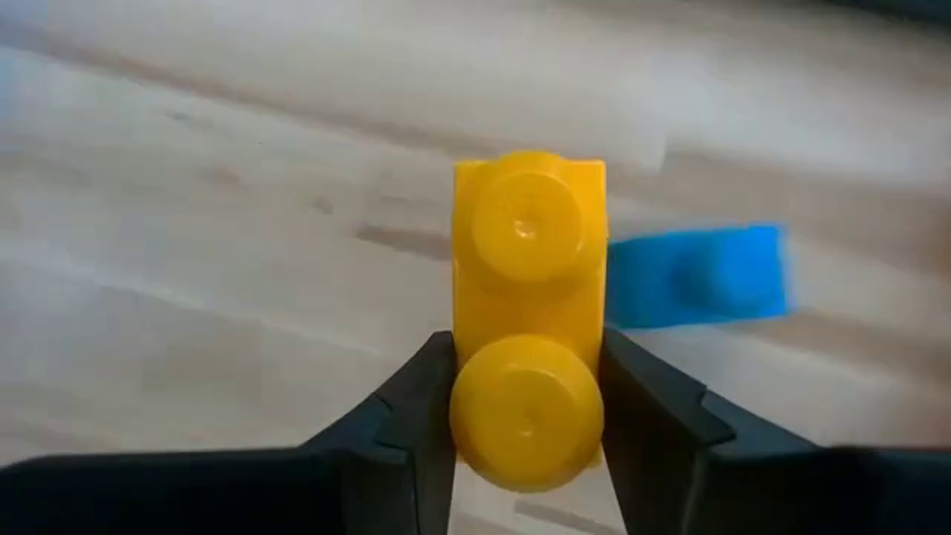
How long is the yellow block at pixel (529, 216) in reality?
58 mm.
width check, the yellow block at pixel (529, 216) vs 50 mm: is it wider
Nope.
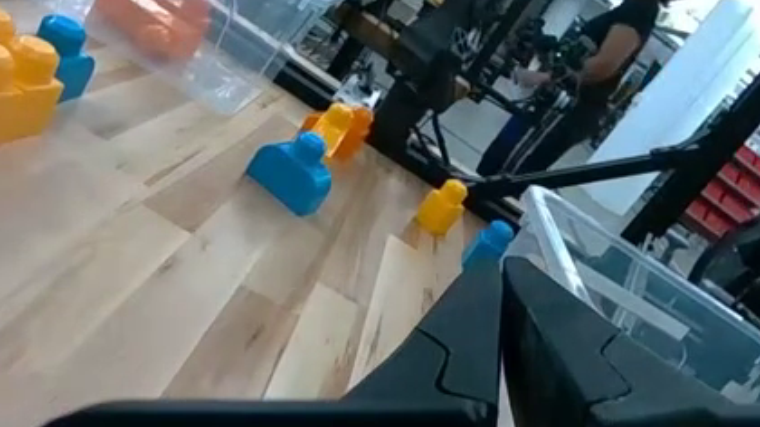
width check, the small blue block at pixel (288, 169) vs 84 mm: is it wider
Nope.
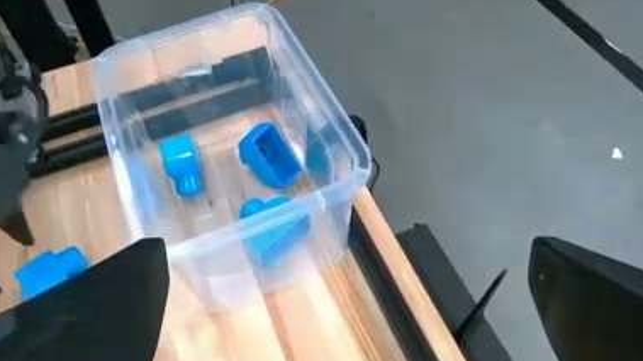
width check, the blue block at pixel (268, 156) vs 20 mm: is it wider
Yep.
